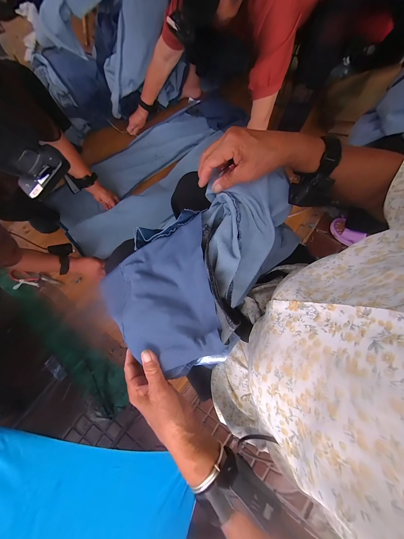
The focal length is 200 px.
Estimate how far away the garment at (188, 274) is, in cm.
29.6
